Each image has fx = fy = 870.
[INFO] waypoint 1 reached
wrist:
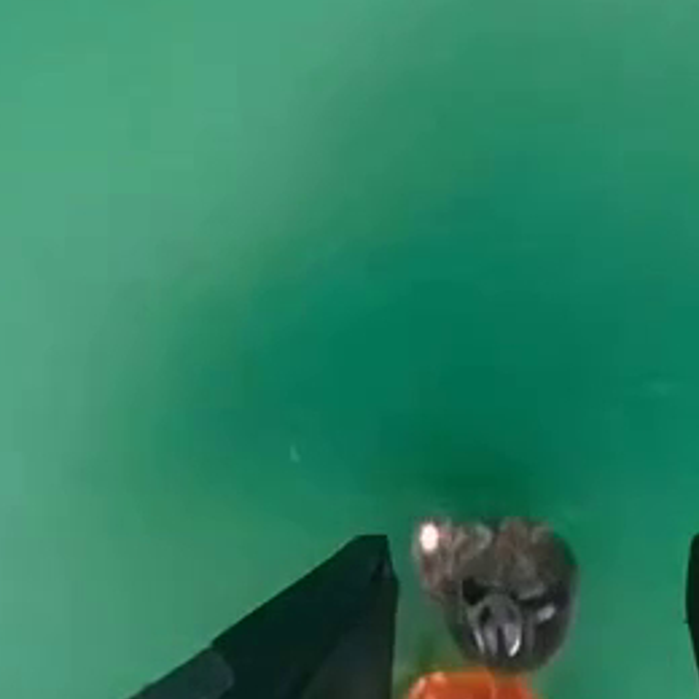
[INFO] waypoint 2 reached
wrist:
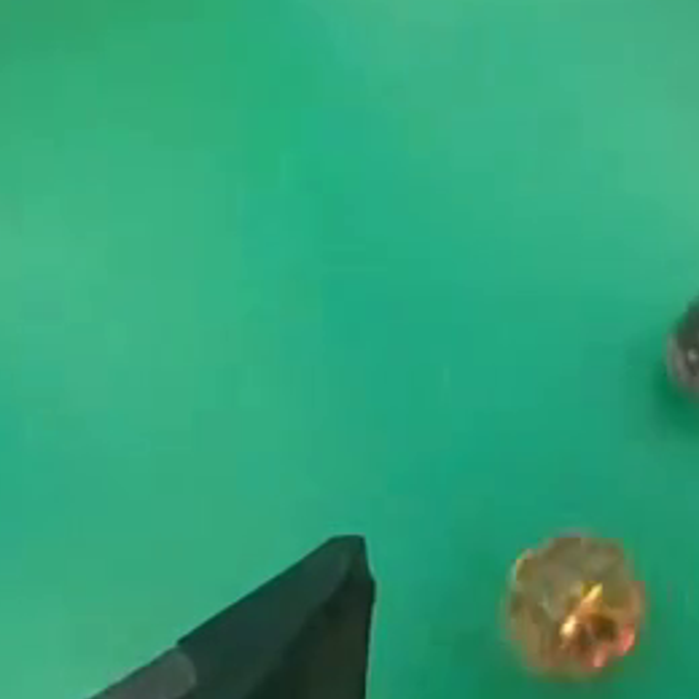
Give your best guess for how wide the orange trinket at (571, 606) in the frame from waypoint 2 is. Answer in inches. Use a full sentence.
In reality, the orange trinket at (571, 606) in the frame from waypoint 2 is 0.9 inches wide.

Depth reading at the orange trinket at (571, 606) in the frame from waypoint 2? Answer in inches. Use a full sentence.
The scene depth at the orange trinket at (571, 606) in the frame from waypoint 2 is 5.6 inches.

